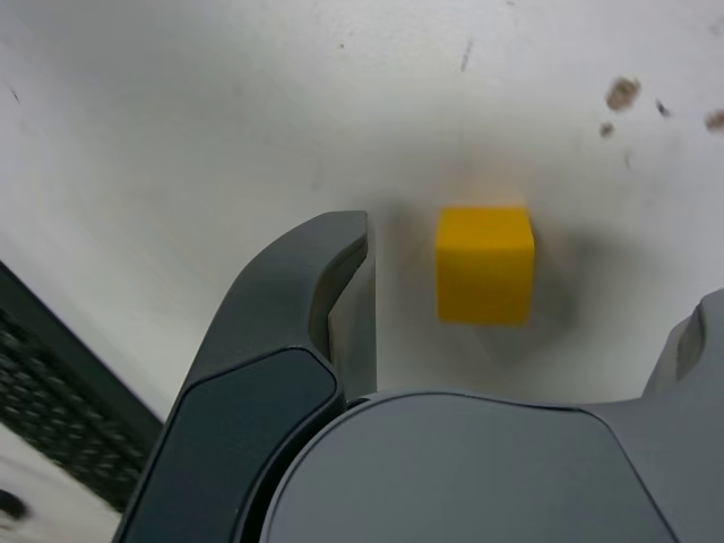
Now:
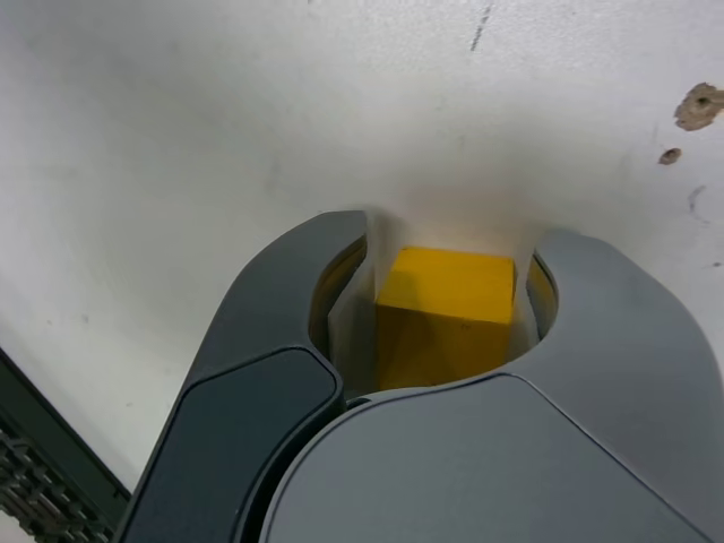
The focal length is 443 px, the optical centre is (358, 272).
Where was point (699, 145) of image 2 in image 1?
[625, 122]
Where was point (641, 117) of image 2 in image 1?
[584, 109]
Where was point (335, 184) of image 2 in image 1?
[373, 185]
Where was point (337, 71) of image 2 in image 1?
[368, 105]
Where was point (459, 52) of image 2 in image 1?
[454, 81]
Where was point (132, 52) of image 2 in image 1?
[211, 109]
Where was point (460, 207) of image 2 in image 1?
[467, 188]
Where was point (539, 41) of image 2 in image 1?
[507, 68]
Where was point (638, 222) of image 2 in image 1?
[594, 180]
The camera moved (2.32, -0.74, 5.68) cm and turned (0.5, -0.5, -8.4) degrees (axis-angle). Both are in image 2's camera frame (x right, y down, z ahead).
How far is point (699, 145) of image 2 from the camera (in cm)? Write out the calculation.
In image 1: (625, 122)
Lens distortion: small
Without the rotation = (625, 122) rotated by (-0.5, 0.5, 8.4) degrees = (648, 166)
Parallax in x = 648 − 699 = -51 px
Pixels from centre = 648 − 358 = 290 px
Depth = (focal length × move right − pixels from centre × move ahead) / parallax = (443 × 2.32 − 290 × 5.68) / (-51) = (1027.76 − 1647.2) / (-51) = -619.44 / (-51) = 12.1 cm
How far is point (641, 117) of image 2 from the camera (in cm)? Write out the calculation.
In image 1: (584, 109)
Lens distortion: small
Without the rotation = (584, 109) rotated by (-0.5, 0.5, 8.4) degrees = (609, 148)
Parallax in x = 609 − 641 = -32 px
Pixels from centre = 609 − 358 = 251 px
Depth = (focal length × move right − pixels from centre × move ahead) / parallax = (443 × 2.32 − 251 × 5.68) / (-32) = (1027.76 − 1425.68) / (-32) = -397.92 / (-32) = 12.4 cm
